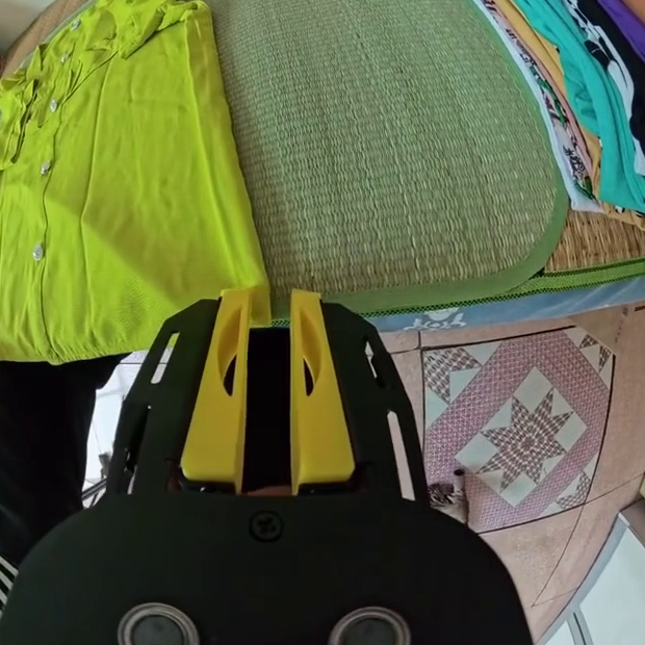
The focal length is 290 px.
Seen from the camera, which is farther off, the spot at pixel (252,146) or the spot at pixel (96,79)?
spot at pixel (96,79)

Seen from the camera, which is farther off, the spot at pixel (41,117) or the spot at pixel (168,307)?
spot at pixel (41,117)

What's the depth to the spot at pixel (358,121), in inches? Digits only.
7.3

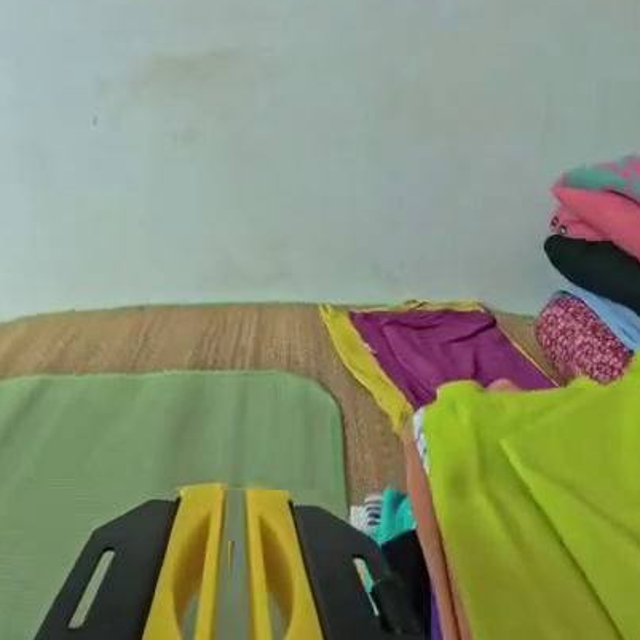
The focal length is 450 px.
Seen from the camera, which is farther off, the spot at pixel (189,107) or the spot at pixel (492,305)?
spot at pixel (492,305)

Seen from the camera, which is farther off, the spot at pixel (412,332) or the spot at pixel (19,503)?
spot at pixel (412,332)

What's the depth to the spot at pixel (272,152), in inches? Digits only.
33.9

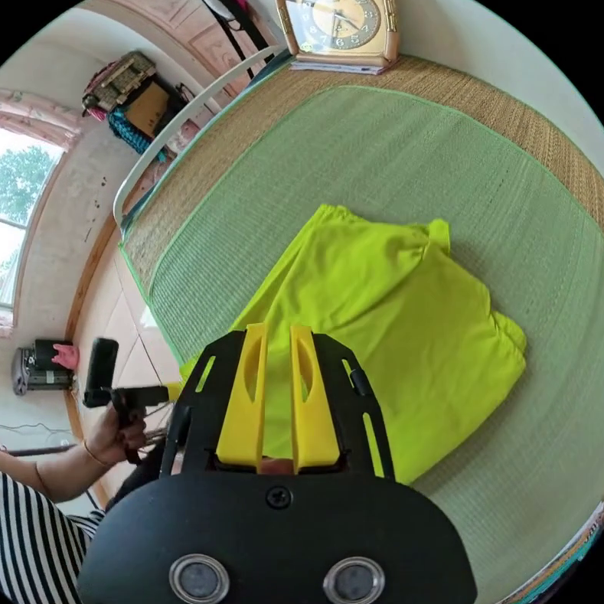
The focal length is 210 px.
Seen from the camera, which is farther off, the spot at pixel (229,480) or the spot at pixel (245,312)?
spot at pixel (245,312)

Seen from the camera, which is farther off, the spot at pixel (303,296) or the spot at pixel (171,331)?
spot at pixel (171,331)

What's the depth to the spot at pixel (308,269), in inches? Digits only.
11.3

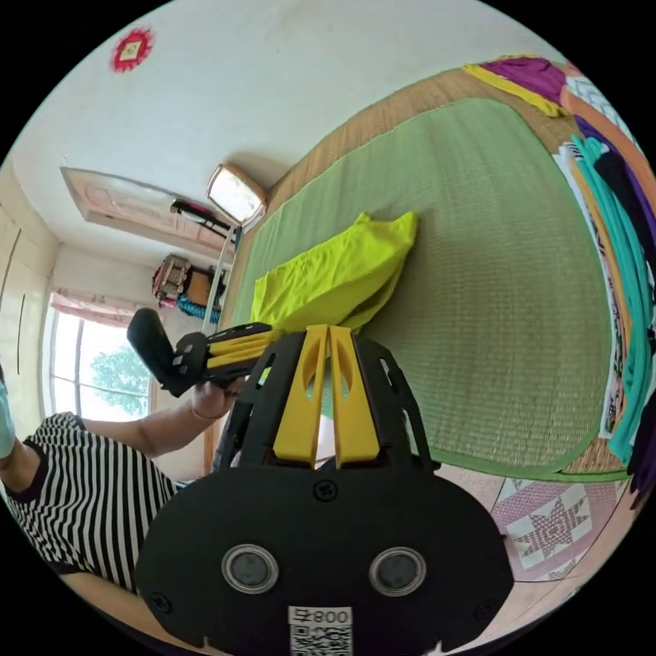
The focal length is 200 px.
Seen from the camera, which is farther off, the spot at pixel (314,228) or the spot at pixel (368,331)?
spot at pixel (314,228)

Seen from the camera, which is farther off, the spot at pixel (190,170) or the spot at pixel (341,446)?
spot at pixel (190,170)

What's the depth to the spot at pixel (159,285), in inches? Digits only.
73.7

